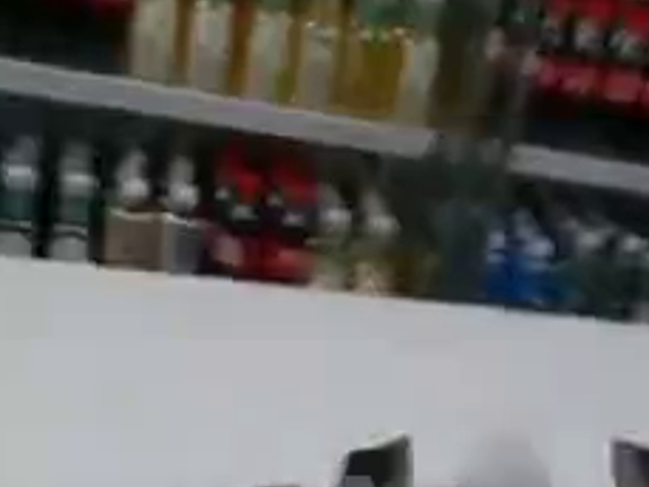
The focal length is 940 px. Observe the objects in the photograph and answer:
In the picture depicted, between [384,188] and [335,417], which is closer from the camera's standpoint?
[335,417]

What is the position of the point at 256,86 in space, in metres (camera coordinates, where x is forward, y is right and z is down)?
(1.313, -0.088, -0.216)

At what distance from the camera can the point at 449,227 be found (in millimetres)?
1306

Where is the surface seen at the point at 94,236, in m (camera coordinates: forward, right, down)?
(1.359, -0.312, -0.010)

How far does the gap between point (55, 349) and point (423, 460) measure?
189 mm

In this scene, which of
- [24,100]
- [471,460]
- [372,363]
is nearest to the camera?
[471,460]

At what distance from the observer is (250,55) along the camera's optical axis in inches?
51.11

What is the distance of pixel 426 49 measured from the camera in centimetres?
133.3

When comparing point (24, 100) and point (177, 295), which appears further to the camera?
point (24, 100)

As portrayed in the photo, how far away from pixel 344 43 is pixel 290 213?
0.834 feet

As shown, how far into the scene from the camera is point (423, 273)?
1380 millimetres

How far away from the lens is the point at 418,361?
54.4cm

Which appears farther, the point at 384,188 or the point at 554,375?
the point at 384,188

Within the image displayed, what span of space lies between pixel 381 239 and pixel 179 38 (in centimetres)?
40.6

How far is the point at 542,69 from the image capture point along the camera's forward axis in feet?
4.512

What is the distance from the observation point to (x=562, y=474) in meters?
0.458

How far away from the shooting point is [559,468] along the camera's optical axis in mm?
464

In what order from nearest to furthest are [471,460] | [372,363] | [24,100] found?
[471,460], [372,363], [24,100]

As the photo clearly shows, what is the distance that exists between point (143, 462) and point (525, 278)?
1.124 meters

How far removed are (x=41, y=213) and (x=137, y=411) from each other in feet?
3.170

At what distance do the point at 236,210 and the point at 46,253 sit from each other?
0.853 ft

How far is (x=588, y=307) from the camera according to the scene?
1513 millimetres

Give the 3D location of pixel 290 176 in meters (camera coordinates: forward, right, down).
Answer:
(1.411, -0.045, -0.099)
